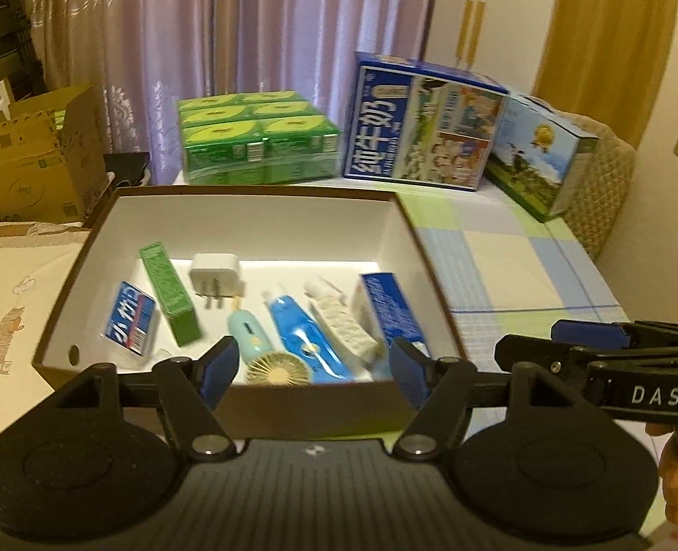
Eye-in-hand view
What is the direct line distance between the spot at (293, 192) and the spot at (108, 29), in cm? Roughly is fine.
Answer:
approx. 147 cm
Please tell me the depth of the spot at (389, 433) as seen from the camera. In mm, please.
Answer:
approx. 321 mm
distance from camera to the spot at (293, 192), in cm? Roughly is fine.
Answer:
approx. 40 cm
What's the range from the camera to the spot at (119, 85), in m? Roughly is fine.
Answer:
approx. 1.21 m
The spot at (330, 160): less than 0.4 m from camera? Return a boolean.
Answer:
false
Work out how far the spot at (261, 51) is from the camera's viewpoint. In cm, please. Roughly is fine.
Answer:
approx. 122 cm
